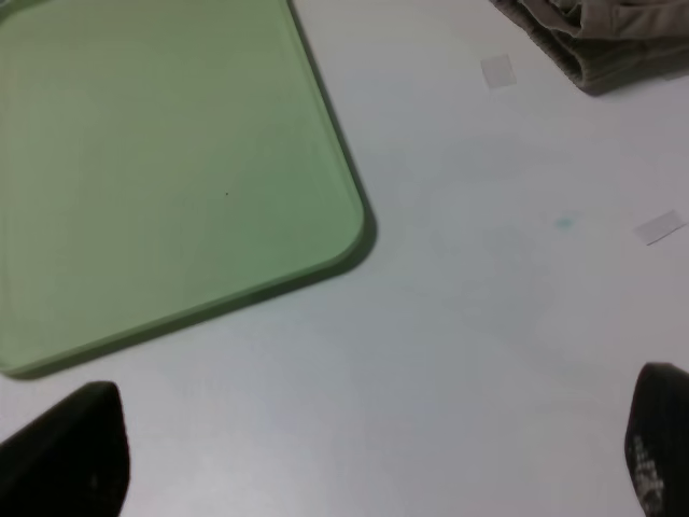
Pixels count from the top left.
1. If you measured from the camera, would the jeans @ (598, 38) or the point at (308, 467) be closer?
The point at (308, 467).
